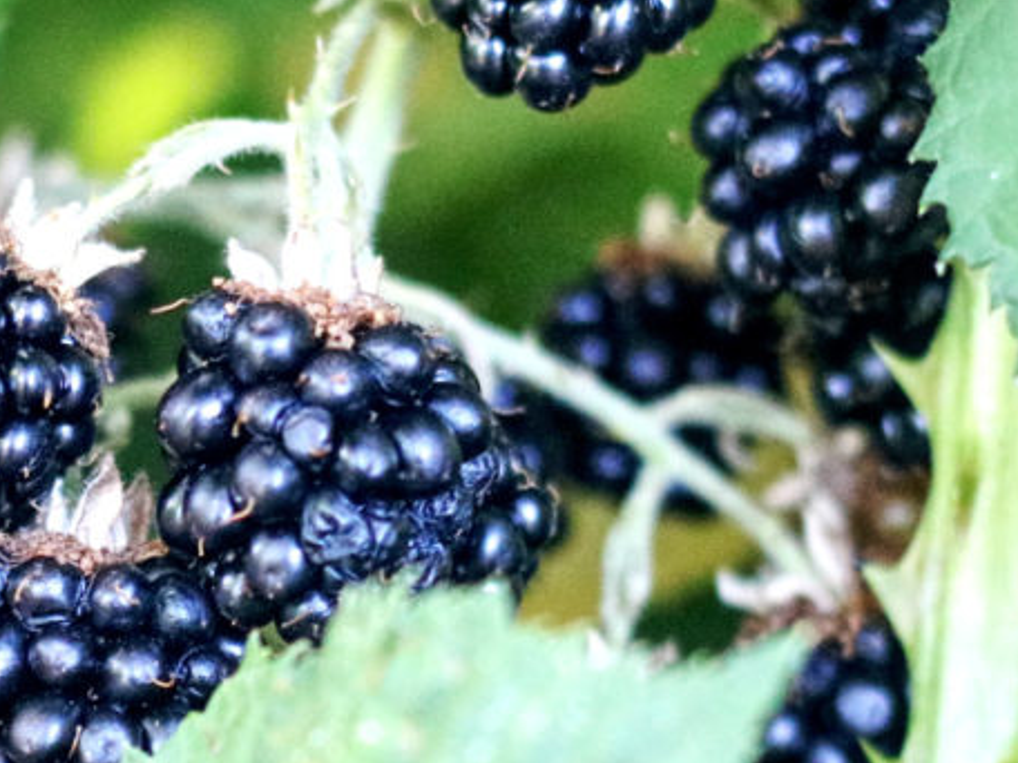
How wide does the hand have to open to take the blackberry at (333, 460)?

0.023 m

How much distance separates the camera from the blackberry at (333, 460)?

0.193 m

